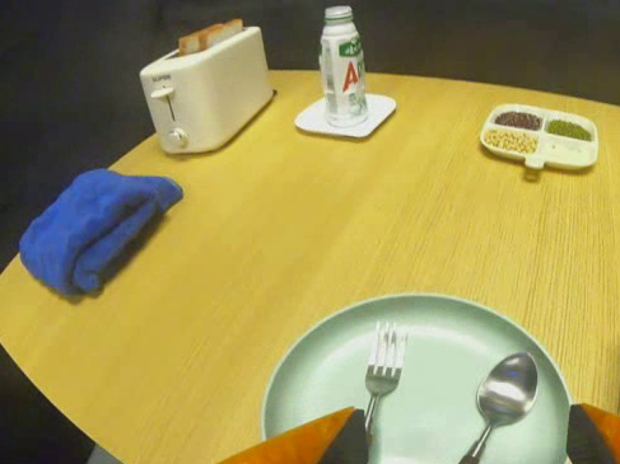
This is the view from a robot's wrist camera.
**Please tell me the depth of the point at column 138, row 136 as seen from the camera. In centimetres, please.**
About 98.3 cm.

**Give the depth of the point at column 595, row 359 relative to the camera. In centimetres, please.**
About 23.9 cm.

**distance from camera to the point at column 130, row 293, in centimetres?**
About 41.2 cm.

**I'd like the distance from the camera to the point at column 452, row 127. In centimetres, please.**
About 54.6 cm.

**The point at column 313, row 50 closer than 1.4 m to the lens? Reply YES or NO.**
YES.

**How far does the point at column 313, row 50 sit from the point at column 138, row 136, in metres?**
About 0.504 m.

